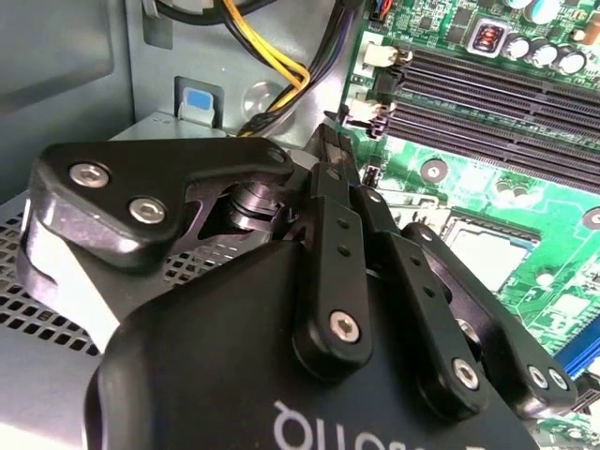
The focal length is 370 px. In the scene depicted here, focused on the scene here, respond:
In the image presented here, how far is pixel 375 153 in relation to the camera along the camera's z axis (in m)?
0.171

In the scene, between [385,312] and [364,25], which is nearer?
[385,312]

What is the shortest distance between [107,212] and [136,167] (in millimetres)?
17

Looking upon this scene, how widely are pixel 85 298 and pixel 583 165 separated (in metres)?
0.177

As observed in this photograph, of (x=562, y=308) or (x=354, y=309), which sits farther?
(x=562, y=308)

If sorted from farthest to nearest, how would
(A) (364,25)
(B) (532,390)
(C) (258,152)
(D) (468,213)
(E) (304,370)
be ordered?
1. (D) (468,213)
2. (A) (364,25)
3. (C) (258,152)
4. (B) (532,390)
5. (E) (304,370)

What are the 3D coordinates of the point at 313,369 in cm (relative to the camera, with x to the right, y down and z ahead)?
(0.3, 2.5, 6.4)

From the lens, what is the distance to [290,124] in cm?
18.2

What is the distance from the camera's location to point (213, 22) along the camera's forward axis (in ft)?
0.536

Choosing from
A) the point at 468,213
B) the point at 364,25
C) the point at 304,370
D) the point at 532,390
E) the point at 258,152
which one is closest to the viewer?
the point at 304,370

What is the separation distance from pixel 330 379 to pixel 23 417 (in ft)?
0.207

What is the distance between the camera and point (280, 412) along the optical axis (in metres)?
0.056

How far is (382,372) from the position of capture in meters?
0.072

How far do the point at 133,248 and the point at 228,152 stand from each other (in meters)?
0.046

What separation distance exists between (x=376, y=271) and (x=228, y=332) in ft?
0.182

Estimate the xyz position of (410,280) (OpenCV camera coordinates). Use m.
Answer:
(0.028, 0.014, 0.092)

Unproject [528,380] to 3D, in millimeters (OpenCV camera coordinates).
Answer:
(54, 37, 87)

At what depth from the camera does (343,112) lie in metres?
0.158

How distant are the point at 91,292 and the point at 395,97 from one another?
132mm

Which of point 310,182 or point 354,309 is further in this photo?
point 310,182

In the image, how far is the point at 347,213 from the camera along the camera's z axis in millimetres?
105

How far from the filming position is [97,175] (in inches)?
2.89

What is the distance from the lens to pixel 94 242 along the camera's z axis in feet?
0.224
